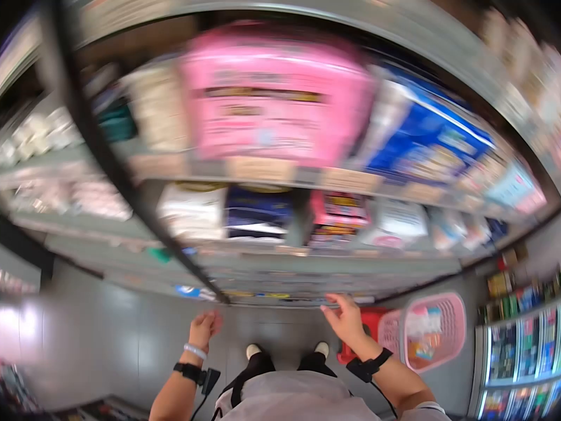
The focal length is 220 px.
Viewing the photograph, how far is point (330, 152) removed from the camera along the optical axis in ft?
0.578

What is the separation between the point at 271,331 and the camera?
4.716 ft

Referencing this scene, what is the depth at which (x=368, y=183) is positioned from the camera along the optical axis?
20.1 cm

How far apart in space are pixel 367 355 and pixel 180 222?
431 mm

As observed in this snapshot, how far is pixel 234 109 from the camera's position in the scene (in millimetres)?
137

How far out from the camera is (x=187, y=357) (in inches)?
13.68

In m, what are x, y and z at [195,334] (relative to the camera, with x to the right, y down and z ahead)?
(-0.193, 0.276, 0.398)

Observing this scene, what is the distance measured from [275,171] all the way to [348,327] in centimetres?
36.0

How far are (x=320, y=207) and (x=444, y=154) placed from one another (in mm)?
180

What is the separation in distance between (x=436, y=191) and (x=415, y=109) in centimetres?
13.7

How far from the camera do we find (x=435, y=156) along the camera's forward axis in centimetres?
14.7

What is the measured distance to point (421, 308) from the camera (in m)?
0.768

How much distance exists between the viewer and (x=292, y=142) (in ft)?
0.551

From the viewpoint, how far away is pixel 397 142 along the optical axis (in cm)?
14.9

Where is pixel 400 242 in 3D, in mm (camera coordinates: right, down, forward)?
(220, 57, 349)

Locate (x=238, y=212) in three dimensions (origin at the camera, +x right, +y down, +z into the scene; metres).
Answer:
(-0.057, 0.003, 0.288)

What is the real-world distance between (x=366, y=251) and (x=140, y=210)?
1.261ft
